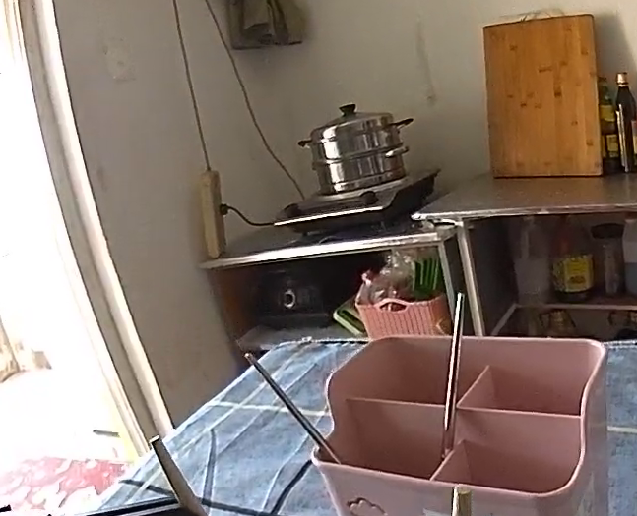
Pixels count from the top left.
distance from camera to the spot at pixel column 55, row 448 (metres) = 2.41
depth of the spot at pixel column 532, row 122 (metres) = 1.52
foreground pick, the spot at pixel column 242, row 280 vs the spot at pixel column 136, row 312 = spot at pixel column 136, row 312
greater camera distance (the spot at pixel column 83, row 351, the spot at pixel column 391, row 446) = spot at pixel column 83, row 351
the spot at pixel column 365, row 199 depth estimate (metres) = 1.42
